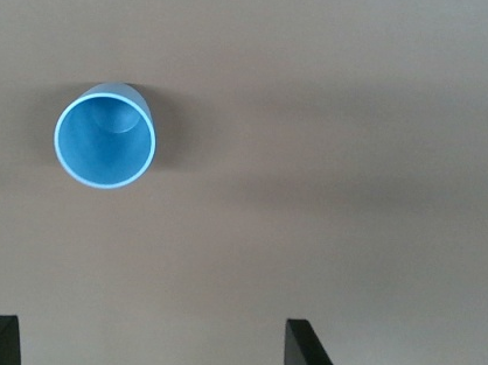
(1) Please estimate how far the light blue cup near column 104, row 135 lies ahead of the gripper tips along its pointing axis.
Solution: Looks like 30 centimeters.
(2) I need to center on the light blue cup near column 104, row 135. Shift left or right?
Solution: Left, as far as I can tell.
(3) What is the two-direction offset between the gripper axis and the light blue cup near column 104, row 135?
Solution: Shift 7 centimeters to the left and 5 centimeters up.
